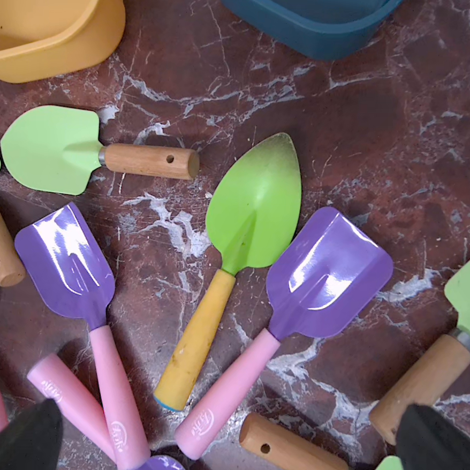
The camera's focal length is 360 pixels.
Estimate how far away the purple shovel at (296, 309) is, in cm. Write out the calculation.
Actual size ≈ 19.9 cm
Opposite edges: (178, 445), (363, 233)
Size in pixels = √((363 − 178)² + (445 − 233)²) = 281 px
Distance = focal length × actual size ÷ size in pixels = 360 × 19.9 ÷ 281 = 25.5 cm
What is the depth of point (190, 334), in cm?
27.4
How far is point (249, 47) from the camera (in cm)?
31.1
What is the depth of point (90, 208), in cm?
32.5
